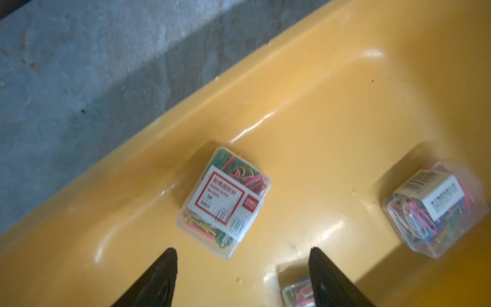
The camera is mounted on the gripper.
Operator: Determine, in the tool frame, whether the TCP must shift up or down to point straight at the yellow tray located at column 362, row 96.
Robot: up
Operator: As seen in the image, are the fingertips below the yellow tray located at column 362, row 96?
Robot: yes
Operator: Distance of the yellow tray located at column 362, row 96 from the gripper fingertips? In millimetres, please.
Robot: 167
